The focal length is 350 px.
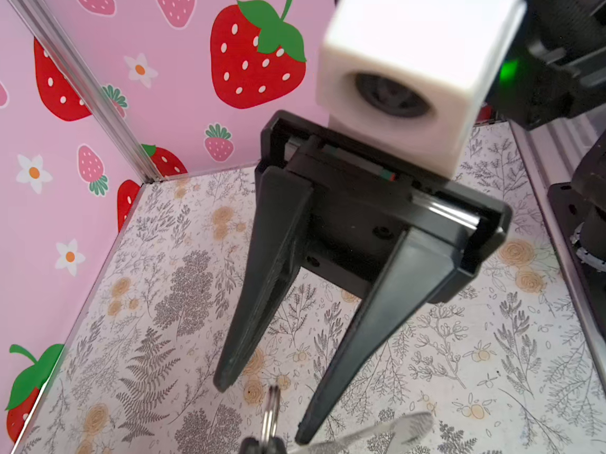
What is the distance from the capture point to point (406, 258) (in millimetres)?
128

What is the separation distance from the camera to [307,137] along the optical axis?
0.503ft

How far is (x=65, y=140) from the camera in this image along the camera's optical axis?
2.085 feet

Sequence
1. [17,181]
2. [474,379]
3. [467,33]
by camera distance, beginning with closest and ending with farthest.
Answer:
[467,33]
[474,379]
[17,181]

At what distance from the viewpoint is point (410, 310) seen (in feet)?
0.404

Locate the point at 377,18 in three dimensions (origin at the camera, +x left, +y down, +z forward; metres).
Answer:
(-0.013, -0.035, 0.069)

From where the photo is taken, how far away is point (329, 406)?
0.385 feet

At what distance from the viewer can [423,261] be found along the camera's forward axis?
0.127 meters

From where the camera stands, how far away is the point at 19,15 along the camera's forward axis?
22.58 inches

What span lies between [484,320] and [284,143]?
36.7cm

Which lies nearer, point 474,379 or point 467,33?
point 467,33

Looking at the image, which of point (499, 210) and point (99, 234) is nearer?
point (499, 210)

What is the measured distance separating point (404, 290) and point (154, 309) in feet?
1.722

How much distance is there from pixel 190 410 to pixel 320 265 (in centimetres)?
36.4

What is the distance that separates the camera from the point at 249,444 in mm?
84

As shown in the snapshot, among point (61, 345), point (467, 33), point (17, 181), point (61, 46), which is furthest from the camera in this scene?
point (61, 46)

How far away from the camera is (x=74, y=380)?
0.507 meters

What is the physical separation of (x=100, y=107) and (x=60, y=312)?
391 millimetres

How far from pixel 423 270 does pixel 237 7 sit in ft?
1.888

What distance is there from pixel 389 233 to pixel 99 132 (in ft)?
2.508

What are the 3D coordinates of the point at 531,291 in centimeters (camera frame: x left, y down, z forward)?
(-25.9, 7.1, 43.3)

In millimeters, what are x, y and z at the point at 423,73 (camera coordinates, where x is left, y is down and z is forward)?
(-21, -25, 68)

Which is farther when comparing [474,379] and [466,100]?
[474,379]
